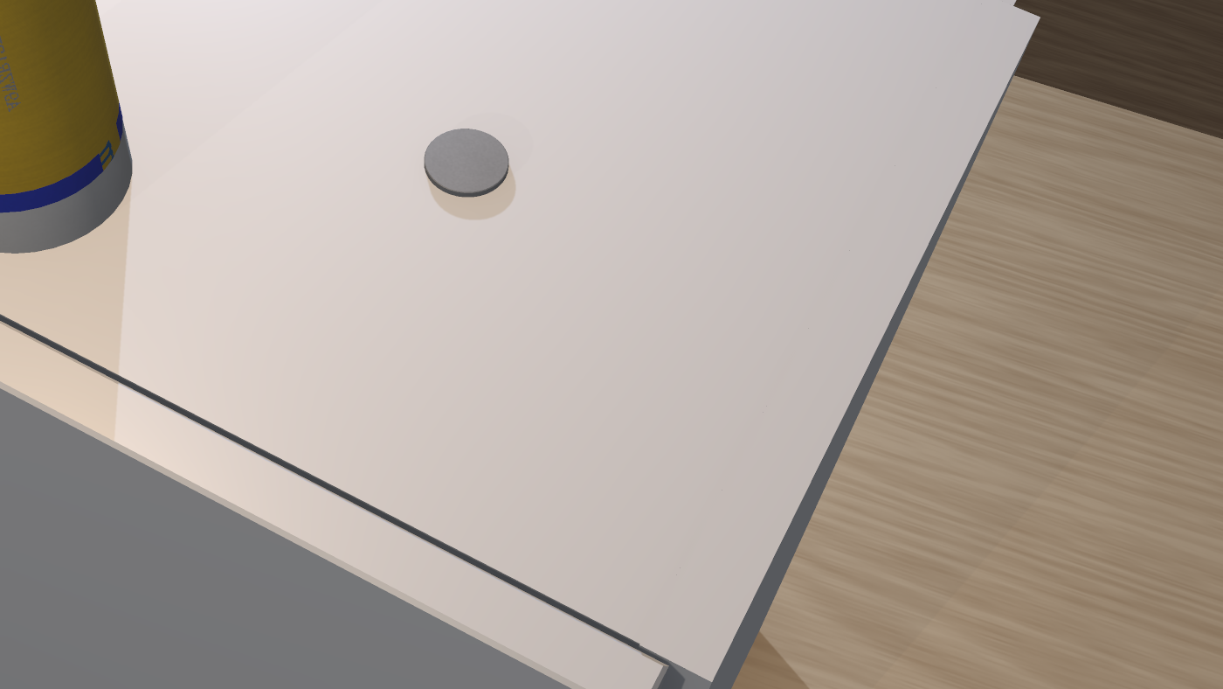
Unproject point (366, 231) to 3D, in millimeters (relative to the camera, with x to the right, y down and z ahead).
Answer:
(-59, -27, 365)

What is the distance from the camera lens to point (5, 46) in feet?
0.990

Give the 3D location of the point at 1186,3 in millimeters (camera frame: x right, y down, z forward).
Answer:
(763, -451, 2028)

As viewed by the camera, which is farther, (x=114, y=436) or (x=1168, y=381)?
(x=1168, y=381)

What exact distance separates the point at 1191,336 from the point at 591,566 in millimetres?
700

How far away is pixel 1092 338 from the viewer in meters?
0.914

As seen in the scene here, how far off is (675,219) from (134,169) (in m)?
0.131

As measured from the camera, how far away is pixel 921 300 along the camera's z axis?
917 mm

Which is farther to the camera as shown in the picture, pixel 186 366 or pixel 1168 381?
pixel 1168 381

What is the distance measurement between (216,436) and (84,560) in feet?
0.301

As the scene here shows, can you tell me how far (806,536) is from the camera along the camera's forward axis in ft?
2.688

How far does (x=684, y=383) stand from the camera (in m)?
0.351

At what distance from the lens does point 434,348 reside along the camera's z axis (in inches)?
13.73

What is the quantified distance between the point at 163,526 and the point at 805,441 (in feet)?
0.484

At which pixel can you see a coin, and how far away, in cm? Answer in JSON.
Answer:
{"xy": [466, 163], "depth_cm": 37.8}

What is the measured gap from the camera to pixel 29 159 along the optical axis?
0.328m

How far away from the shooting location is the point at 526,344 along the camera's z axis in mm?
352

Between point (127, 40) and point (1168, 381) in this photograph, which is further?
point (1168, 381)
